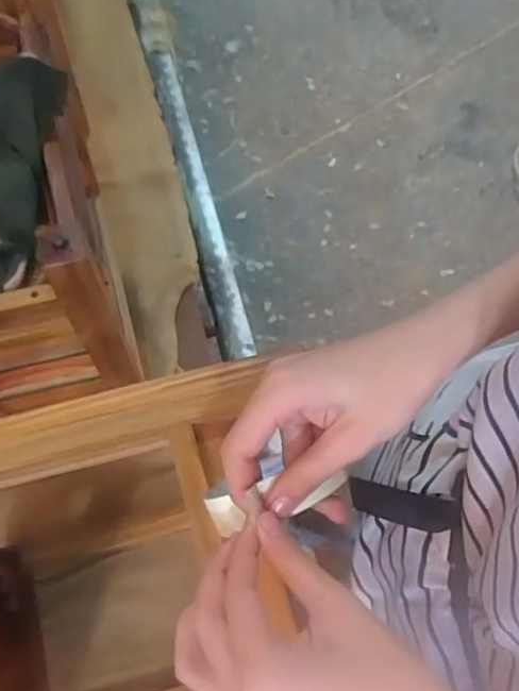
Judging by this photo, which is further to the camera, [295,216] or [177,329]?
[295,216]

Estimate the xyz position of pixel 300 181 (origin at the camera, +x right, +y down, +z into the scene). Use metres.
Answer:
(0.107, -0.421, 1.710)

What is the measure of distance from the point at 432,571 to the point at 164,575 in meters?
0.648

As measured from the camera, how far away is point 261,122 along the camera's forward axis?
195.2 cm

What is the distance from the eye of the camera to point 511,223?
5.791ft

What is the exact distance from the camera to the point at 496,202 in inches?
69.61

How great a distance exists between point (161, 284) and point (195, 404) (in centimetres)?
68.1

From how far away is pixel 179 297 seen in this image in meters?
1.140

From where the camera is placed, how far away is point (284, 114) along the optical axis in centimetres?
198.9

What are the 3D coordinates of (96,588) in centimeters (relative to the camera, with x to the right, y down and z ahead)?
(-25.6, 38.1, 89.5)

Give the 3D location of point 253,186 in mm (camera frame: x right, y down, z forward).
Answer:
(-17, -398, 1670)

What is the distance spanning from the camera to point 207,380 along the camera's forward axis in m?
0.501

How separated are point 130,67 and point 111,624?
112.1 centimetres

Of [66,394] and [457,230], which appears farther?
[457,230]

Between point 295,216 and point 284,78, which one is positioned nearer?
point 295,216

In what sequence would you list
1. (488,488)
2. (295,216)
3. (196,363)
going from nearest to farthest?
(488,488) < (196,363) < (295,216)

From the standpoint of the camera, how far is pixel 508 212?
1772 mm

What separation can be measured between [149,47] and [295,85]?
0.719 m

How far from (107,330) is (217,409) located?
0.949 ft

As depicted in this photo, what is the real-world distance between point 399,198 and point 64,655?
1407 millimetres

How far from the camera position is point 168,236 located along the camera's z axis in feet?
3.982

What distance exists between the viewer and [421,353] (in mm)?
298

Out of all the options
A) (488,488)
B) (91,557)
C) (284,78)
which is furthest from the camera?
(284,78)
